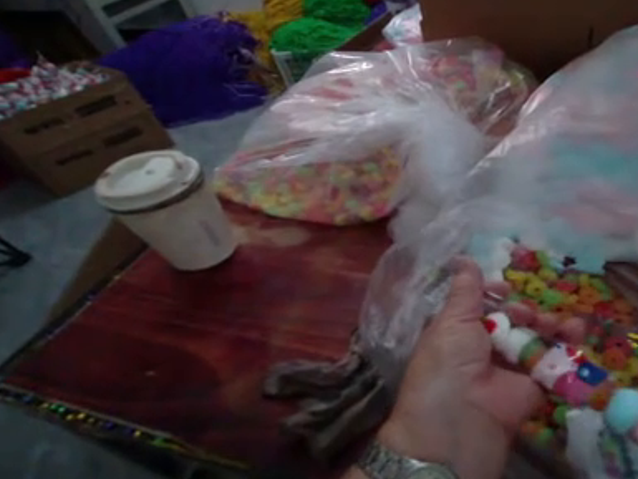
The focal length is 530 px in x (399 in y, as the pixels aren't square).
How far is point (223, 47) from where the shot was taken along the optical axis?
6.527ft

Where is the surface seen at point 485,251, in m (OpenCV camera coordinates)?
(0.138, 0.014, 0.436)

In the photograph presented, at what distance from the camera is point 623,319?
0.410 m

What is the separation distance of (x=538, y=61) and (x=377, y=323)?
21.90 inches

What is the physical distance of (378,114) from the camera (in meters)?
0.512

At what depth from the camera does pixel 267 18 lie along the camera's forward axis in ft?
6.510

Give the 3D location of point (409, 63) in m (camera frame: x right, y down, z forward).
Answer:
(0.112, -0.297, 0.635)

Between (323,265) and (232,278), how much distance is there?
0.293 feet

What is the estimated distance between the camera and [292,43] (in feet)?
5.950

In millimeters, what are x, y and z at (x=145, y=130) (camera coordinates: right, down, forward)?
(-561, -488, 1857)

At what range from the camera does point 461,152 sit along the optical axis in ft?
1.578

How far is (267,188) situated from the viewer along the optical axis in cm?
62.5

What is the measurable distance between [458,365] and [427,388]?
21mm

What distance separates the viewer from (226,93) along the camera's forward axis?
2.029 m

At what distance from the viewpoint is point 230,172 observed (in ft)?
2.149
